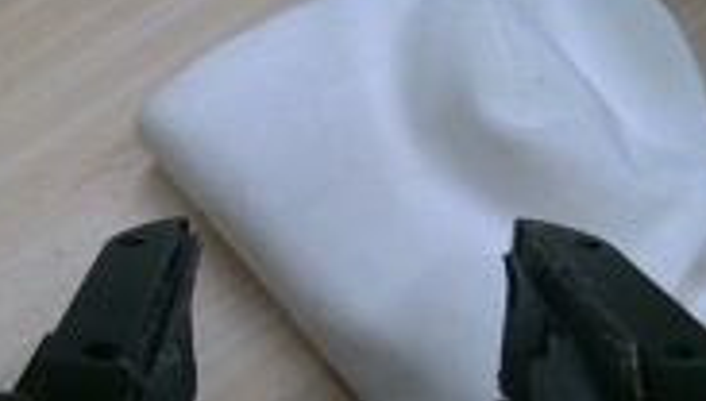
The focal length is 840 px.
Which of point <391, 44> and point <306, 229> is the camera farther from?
point <391, 44>
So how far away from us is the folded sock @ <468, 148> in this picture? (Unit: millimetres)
140 mm
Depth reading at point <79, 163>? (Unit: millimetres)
148 mm
